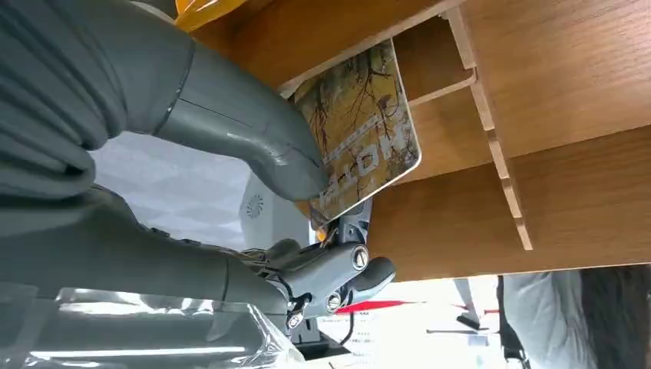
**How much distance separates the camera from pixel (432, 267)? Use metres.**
0.205

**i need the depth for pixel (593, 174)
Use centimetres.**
17.3

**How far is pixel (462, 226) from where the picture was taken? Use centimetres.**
20.3

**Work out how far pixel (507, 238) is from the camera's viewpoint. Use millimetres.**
186

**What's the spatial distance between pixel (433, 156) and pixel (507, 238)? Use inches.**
2.5

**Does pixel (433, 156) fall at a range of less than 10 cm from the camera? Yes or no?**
No.

